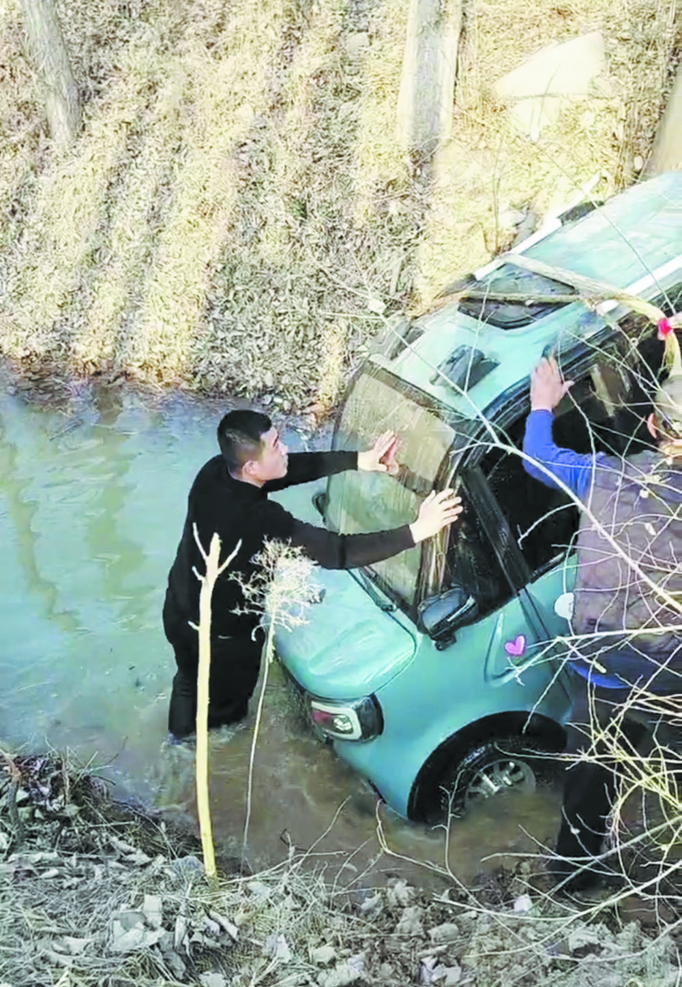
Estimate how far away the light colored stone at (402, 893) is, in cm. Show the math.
Endpoints: (385, 893), (415, 893)
Actual size ≈ 13.2 cm
Apparent size = 415 − 385 = 30 px
Focal length ≈ 880 px
Distance from the camera = focal length × actual size / apparent size = 880 × 13.2 / 30 = 387.2 cm
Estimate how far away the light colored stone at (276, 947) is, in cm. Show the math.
Endpoints: (282, 934), (282, 962)
Actual size ≈ 10.7 cm
Apparent size = 962 − 934 = 28 px
Distance from the camera = focal length × actual size / apparent size = 880 × 10.7 / 28 = 336.3 cm
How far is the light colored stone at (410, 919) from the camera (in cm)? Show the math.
Endpoints: (411, 906), (411, 936)
Actual size ≈ 12.5 cm
Apparent size = 936 − 906 = 30 px
Distance from the camera = focal length × actual size / apparent size = 880 × 12.5 / 30 = 366.7 cm
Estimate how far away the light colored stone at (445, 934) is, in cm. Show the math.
Endpoints: (430, 939), (458, 928)
Actual size ≈ 12.2 cm
Apparent size = √((458 − 430)² + (939 − 928)²) = 30 px
Distance from the camera = focal length × actual size / apparent size = 880 × 12.2 / 30 = 357.9 cm
